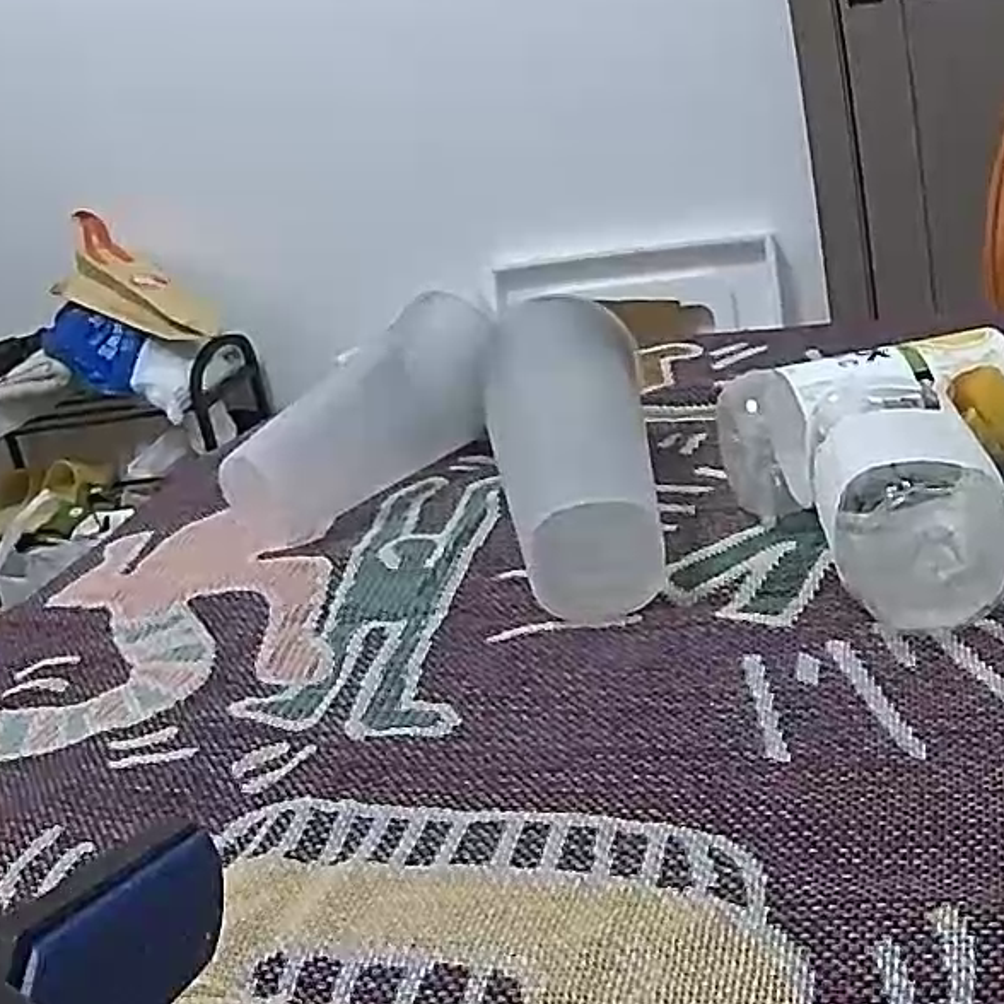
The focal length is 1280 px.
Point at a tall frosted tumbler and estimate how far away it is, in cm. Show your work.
Pixel: (564, 408)
Endpoints: (500, 470), (647, 448)
Apparent size = √((647 - 500)² + (470 - 448)²) = 149 px
Real size ≈ 6.2 cm
Depth = focal length · real size / apparent size = 1280 · 6.2 / 149 = 53.3 cm
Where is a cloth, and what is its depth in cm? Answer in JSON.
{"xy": [668, 900], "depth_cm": 33.9}
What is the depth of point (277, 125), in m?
2.01
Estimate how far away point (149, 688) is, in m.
0.49
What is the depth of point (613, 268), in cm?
200.8
